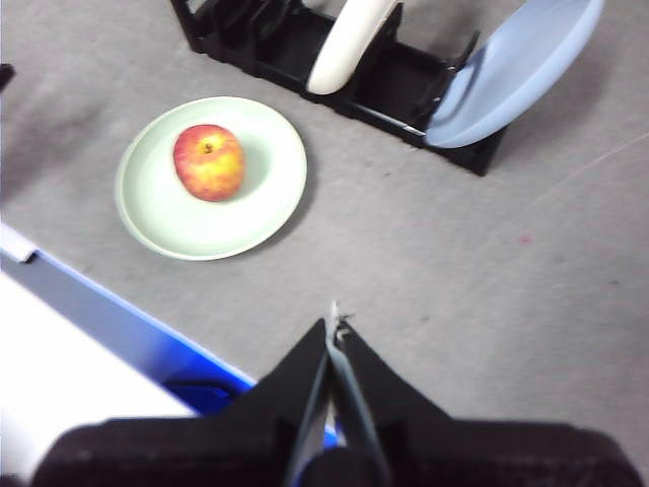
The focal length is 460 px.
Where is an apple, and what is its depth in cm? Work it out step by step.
Location: (208, 152)
Endpoints: (209, 125), (209, 200)
Apparent size = 200 - 125 = 75 px
Real size: about 7.5 cm
Distance = focal length * real size / apparent size = 460 * 7.5 / 75 = 46.0 cm
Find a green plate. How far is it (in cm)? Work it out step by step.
Location: (178, 225)
Endpoints: (117, 178), (305, 178)
Apparent size = 305 - 117 = 188 px
Real size: about 19.9 cm
Distance = focal length * real size / apparent size = 460 * 19.9 / 188 = 48.7 cm
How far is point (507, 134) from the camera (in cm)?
51.6
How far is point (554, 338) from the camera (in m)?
0.427
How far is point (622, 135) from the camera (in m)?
0.506
